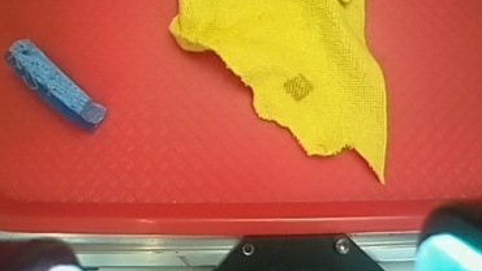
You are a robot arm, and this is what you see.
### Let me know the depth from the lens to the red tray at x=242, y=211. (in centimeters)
About 27.4 cm.

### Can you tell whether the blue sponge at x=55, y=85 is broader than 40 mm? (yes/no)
No.

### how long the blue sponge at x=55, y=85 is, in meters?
About 0.073 m.

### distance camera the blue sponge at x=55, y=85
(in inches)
About 10.4 in.

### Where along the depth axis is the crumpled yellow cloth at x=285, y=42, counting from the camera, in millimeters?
About 284 mm.

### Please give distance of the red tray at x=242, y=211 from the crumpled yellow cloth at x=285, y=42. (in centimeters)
About 11.3 cm.

